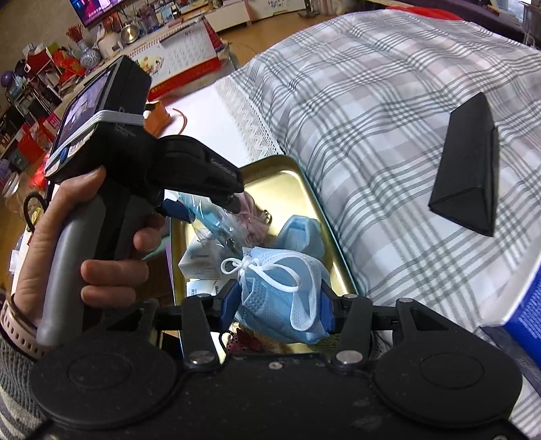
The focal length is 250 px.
- What is the true 3D distance from the black triangular case seen at (470, 169) to point (291, 228)?
(1) 42.4 in
(2) 13.0 in
(3) 23.5 in
(4) 7.2 in
- 4
- i need the depth for point (294, 368)
(1) 4.1 in
(2) 2.1 in
- 2
- Let me check the distance from the small white box seen at (200, 264) to the folded blue face mask seen at (281, 291).
(1) 6.7 in
(2) 12.6 in
- 1
